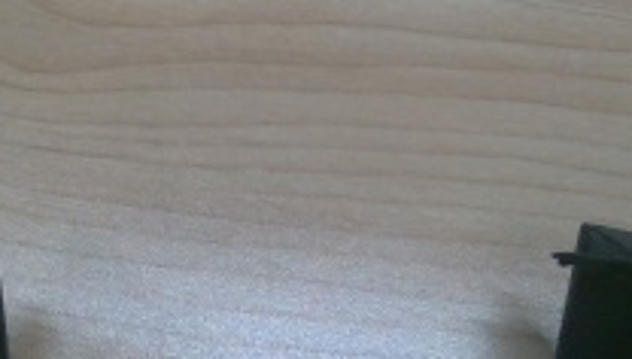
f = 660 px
How far back from the lens is the table at (311,83), in centimetres?
13.0
In terms of depth, which comes first from the camera: point (77,293) or point (536,168)?
point (77,293)
From the camera, how far is point (7,278), in centimetres?
10.1
Camera distance of point (232,114), in centimetres?
12.3
Which lies at a shorter distance from the camera: point (13,117) or point (575,74)?
point (13,117)
How far off is point (86,111) from whoever took this picture, in centimetres?
12.0
